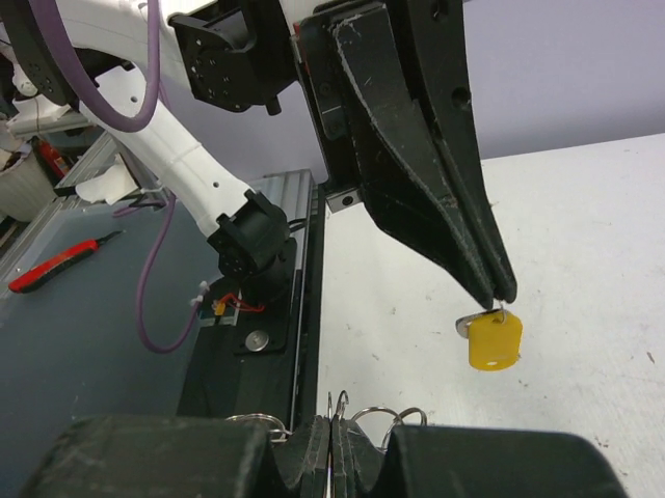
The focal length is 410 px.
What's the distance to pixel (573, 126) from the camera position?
69.0 centimetres
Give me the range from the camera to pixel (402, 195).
18.7 centimetres
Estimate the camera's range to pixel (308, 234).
63.7 centimetres
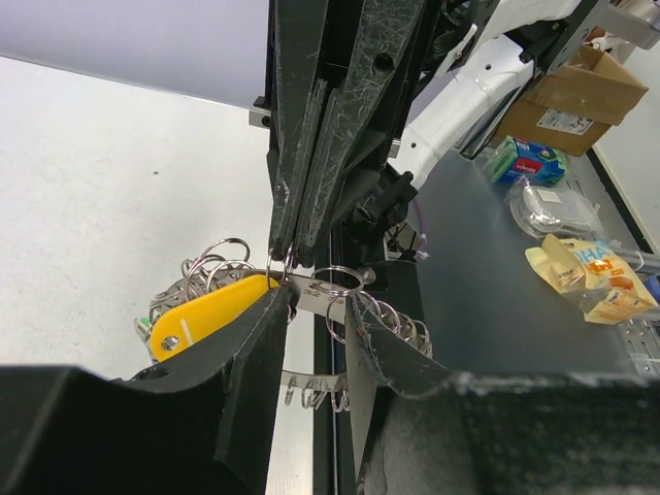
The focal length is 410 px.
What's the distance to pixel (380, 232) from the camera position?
60.2 centimetres
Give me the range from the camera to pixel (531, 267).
70.9 centimetres
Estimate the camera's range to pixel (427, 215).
71.0 centimetres
